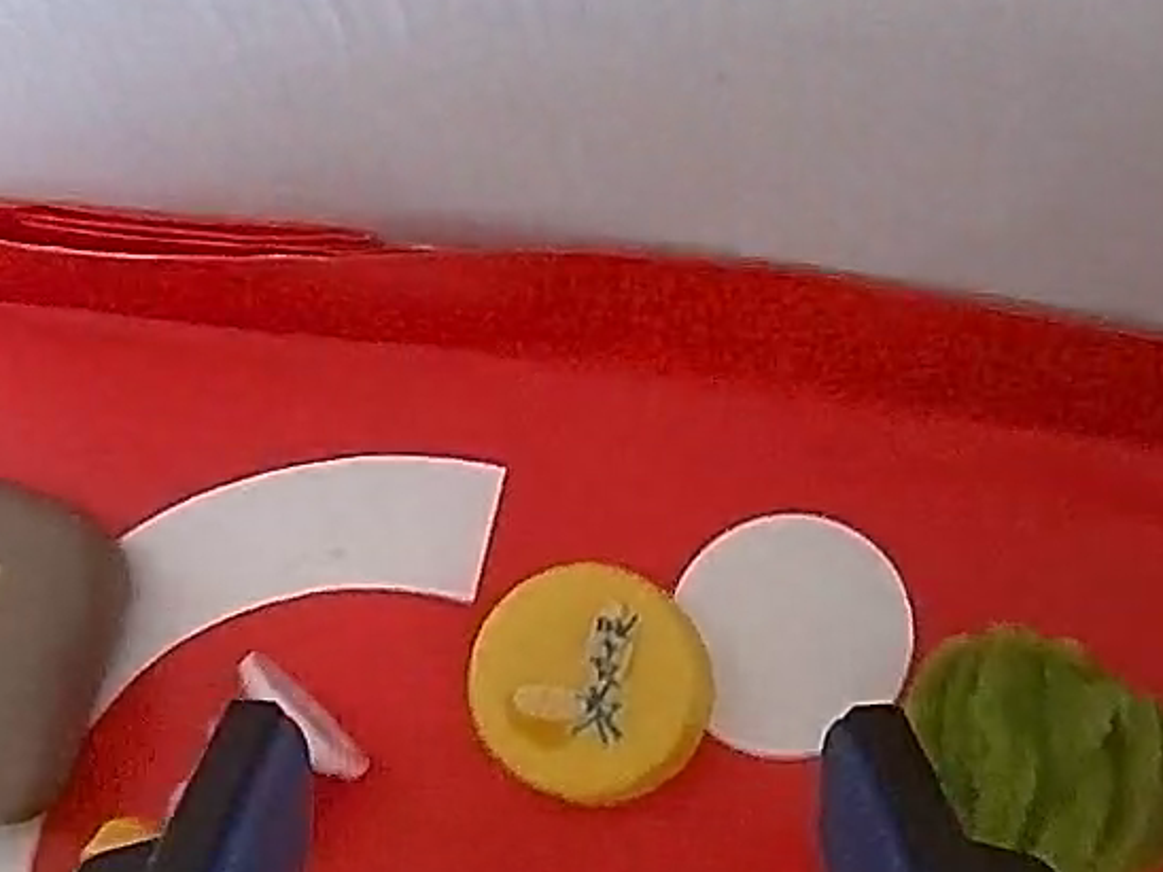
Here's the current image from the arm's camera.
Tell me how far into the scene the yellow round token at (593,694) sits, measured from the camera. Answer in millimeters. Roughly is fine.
171
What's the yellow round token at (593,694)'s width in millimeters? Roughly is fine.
33
